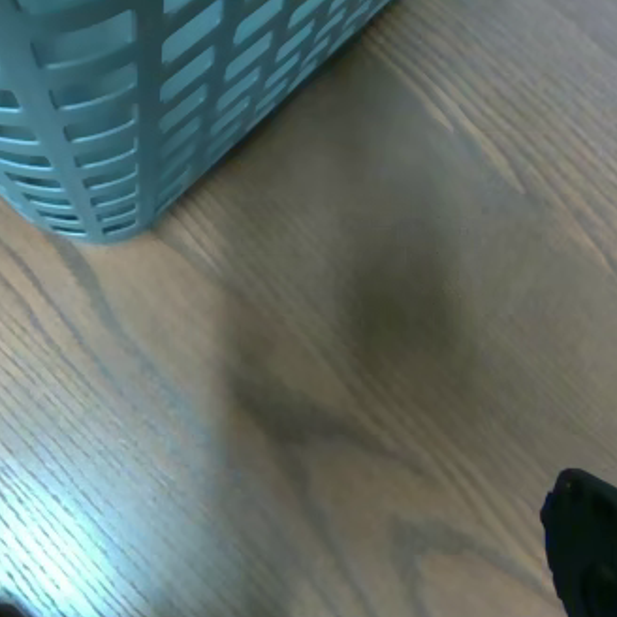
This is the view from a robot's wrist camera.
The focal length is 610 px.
> In the eye-in-hand camera, how far vertically is the basket at (87, 66) from the gripper's approach line?
5.5 cm up
> How far forward along the approach axis does the basket at (87, 66) sit relative to the gripper's fingertips?
9.6 cm
> Is the basket at (87, 66) positioned to the left or right of the gripper in this frame?
Left
